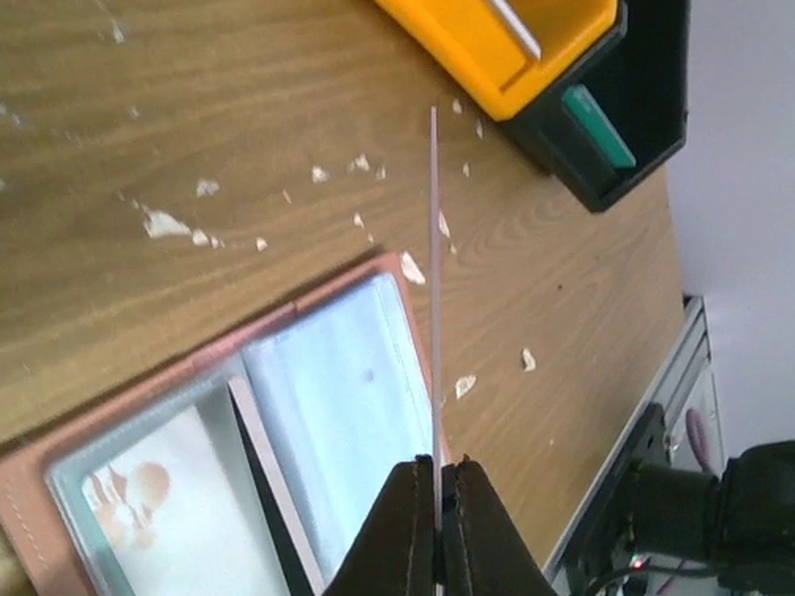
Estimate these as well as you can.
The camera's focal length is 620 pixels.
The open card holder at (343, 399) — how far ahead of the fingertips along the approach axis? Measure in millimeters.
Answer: 114 mm.
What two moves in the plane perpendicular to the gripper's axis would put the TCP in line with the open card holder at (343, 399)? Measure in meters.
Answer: 0.034 m left; 0.065 m down.
